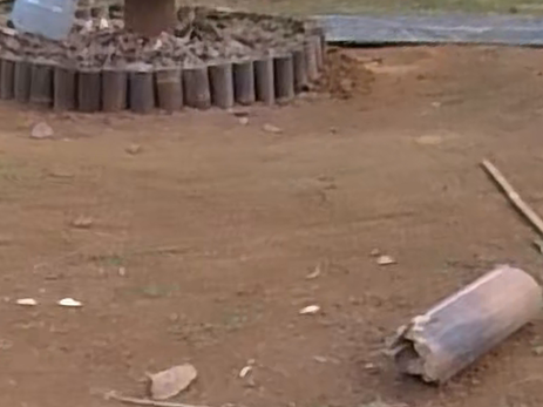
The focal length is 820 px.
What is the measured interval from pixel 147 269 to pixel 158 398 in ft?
1.603

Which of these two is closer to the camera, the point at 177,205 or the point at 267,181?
the point at 177,205

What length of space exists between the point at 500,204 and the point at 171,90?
1.263 meters

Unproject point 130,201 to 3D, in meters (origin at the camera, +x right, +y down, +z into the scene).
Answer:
(-0.349, -0.006, 2.013)

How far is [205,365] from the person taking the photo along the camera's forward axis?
1.337m

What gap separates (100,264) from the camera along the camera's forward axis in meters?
1.690

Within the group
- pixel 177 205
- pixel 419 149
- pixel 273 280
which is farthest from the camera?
pixel 419 149

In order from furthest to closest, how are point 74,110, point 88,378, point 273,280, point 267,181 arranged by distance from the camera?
point 74,110 > point 267,181 > point 273,280 > point 88,378

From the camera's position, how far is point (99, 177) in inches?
85.95

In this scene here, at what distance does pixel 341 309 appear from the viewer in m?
1.517

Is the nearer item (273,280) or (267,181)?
(273,280)

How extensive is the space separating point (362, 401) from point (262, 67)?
186.6 cm

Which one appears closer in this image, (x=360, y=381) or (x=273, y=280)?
(x=360, y=381)

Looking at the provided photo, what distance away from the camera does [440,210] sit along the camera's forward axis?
6.543 feet

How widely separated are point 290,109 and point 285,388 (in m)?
1.683

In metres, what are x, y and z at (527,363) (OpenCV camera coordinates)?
(0.417, 0.260, 1.356)

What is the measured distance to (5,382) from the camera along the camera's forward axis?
1248 millimetres

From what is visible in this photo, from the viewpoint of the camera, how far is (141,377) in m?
1.275

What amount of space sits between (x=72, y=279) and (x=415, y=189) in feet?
3.106

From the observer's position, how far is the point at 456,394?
1.275 m

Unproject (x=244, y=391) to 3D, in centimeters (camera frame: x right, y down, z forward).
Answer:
(-4.2, 29.2, 128.4)

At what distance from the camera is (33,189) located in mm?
2037

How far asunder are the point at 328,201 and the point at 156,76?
103.1cm
